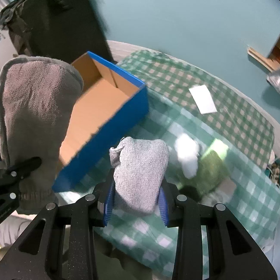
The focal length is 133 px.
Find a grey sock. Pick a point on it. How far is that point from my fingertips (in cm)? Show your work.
Where the fingertips would meet: at (137, 176), depth ≈ 12.9 cm
Grey sock: at (141, 169), depth ≈ 9.3 cm
Forward = object depth - fingertip depth = 9.3 - 12.9 = -3.6 cm
Right of the fingertips ≈ 0.3 cm
Down from the fingertips ≈ -1.5 cm
Straight-line distance = sqrt(forward^2 + right^2 + down^2) = sqrt((-3.6)^2 + 0.3^2 + (-1.5)^2) = 3.9 cm
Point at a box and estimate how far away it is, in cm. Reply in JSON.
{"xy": [106, 107], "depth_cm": 36.1}
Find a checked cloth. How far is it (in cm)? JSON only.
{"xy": [238, 193], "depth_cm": 24.7}
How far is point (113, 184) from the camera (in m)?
0.092
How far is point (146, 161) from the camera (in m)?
0.095
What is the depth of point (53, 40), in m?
0.538
